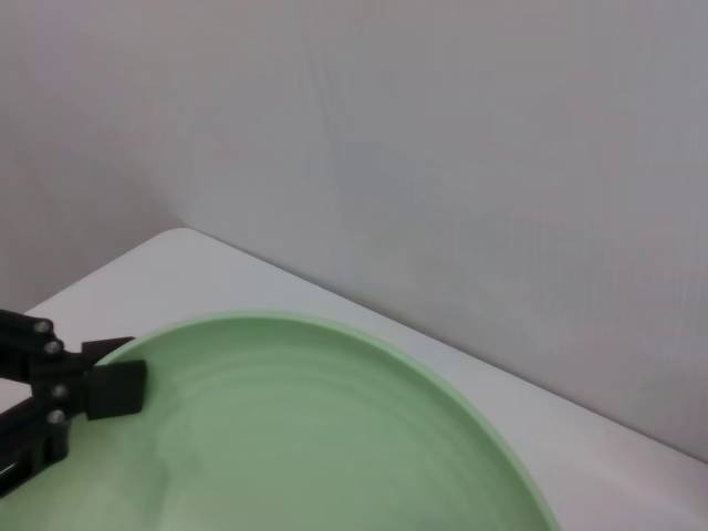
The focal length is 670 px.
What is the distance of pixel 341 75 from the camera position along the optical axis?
44.9 cm

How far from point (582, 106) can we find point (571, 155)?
30 mm

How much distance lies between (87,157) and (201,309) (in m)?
0.270

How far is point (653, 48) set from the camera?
1.032 feet

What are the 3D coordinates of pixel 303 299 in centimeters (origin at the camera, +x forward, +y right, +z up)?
(63.2, -5.5, -3.1)

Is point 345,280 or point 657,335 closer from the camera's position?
point 657,335

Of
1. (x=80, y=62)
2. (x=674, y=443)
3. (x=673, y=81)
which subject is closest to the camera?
(x=673, y=81)

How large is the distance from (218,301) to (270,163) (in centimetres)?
16.0

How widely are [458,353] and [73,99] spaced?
485 mm

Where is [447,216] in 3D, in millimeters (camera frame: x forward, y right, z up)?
(466, 60, 35)

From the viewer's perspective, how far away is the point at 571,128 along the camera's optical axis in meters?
0.365

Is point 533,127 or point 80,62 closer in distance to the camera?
point 533,127

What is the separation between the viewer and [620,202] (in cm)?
37.4

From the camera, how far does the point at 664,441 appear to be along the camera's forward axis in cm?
46.5

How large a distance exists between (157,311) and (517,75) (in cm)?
42.5

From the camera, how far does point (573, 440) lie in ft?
1.544

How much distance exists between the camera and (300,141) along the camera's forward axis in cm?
51.7

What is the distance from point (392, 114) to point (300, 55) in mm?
79

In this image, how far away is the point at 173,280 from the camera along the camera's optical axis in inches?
27.01

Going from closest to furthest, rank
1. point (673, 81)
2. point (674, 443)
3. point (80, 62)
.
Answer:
point (673, 81)
point (674, 443)
point (80, 62)

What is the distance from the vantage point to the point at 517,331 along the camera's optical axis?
1.616 feet

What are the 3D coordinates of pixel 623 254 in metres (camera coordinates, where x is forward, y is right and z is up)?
(0.393, 0.153, 0.007)

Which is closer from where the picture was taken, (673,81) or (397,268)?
(673,81)
